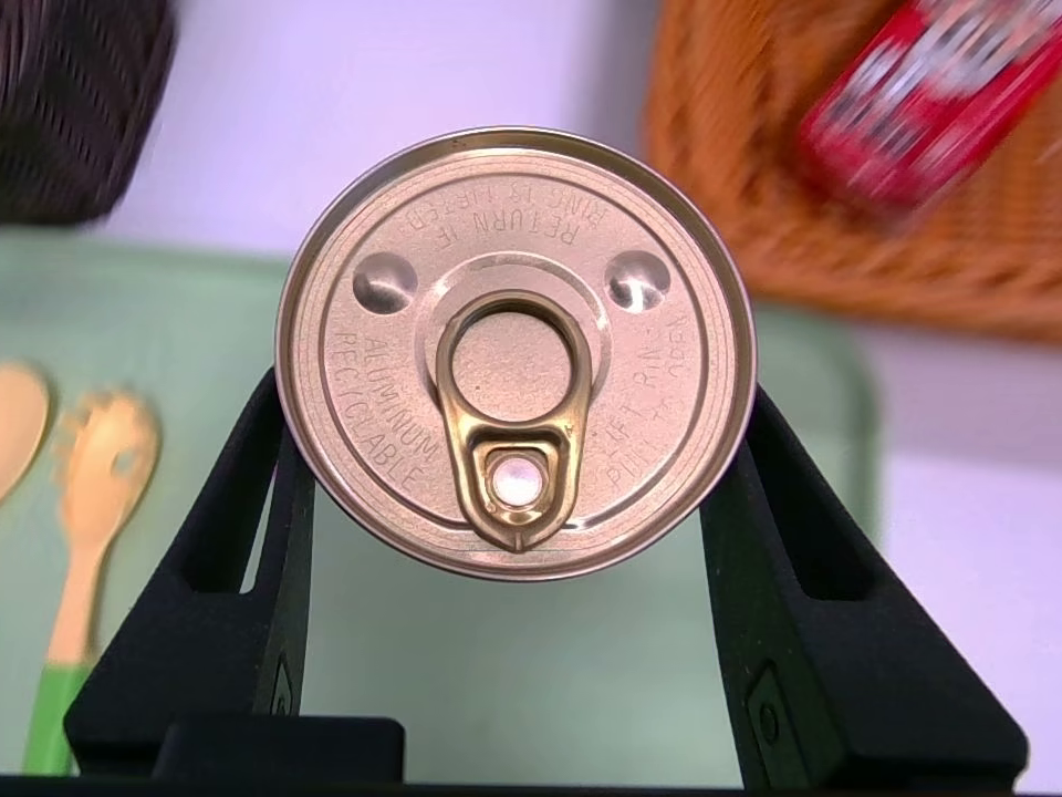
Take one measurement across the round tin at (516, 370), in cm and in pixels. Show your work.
True size ≈ 7.3 cm
Edges: (516, 128), (516, 579)
Size in pixels = 579 - 128 = 451 px
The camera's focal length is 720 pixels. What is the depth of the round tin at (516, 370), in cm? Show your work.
Distance = focal length * true size / size in pixels = 720 * 7.3 / 451 = 11.7 cm
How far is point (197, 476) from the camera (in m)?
0.279
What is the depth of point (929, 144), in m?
0.222
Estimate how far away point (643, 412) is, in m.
0.107
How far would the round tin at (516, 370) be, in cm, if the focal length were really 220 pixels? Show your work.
Distance = focal length * true size / size in pixels = 220 * 7.3 / 451 = 3.6 cm
